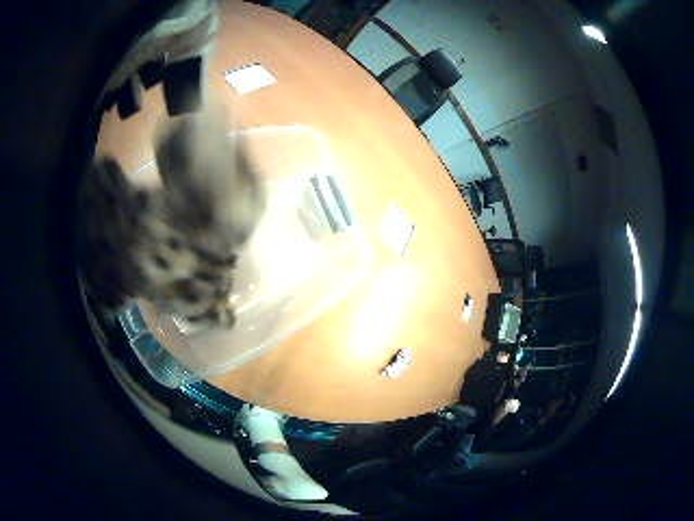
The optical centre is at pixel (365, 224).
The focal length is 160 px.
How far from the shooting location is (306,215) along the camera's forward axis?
1.258 feet

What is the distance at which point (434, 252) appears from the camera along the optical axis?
2.389 ft

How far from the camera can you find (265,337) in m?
0.166

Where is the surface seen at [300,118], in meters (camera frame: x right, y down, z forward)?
(-0.219, -0.340, 0.465)

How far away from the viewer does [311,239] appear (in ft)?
1.313

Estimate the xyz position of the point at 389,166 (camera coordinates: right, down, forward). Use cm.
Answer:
(10.5, -23.0, 67.6)

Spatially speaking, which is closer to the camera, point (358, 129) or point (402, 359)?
point (402, 359)

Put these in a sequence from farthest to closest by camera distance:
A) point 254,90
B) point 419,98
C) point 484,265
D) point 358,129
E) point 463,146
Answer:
point 463,146 > point 419,98 > point 484,265 > point 358,129 > point 254,90

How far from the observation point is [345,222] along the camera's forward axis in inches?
11.87

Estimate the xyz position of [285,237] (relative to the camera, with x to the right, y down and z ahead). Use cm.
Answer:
(-19.6, 4.6, 36.8)

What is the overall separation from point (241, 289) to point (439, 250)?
79.9 cm

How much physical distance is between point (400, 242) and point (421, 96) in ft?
7.435

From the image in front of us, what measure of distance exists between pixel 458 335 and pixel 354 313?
769mm

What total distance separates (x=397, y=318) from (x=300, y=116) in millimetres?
783

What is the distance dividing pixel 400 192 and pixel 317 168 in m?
0.446

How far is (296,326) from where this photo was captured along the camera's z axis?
0.575 ft

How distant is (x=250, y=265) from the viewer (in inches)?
11.99

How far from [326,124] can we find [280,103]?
0.596 feet

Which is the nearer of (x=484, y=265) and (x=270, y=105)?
(x=270, y=105)

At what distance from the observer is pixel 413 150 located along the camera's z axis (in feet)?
2.801

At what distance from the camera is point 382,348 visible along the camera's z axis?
448mm

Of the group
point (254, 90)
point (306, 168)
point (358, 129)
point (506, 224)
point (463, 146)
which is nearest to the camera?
point (306, 168)
